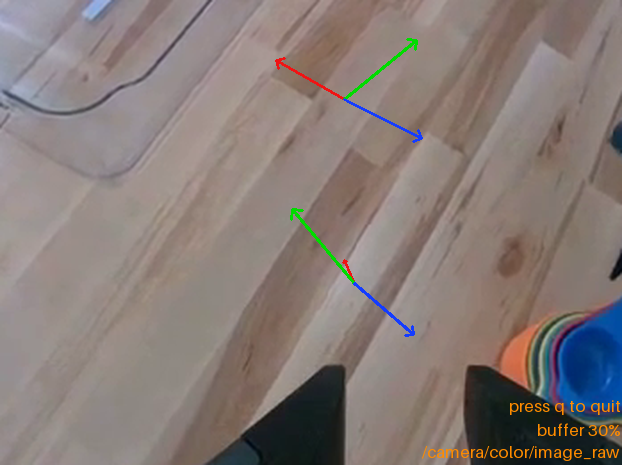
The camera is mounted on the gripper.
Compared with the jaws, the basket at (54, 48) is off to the left.
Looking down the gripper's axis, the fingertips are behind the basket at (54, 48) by 35.9 cm.
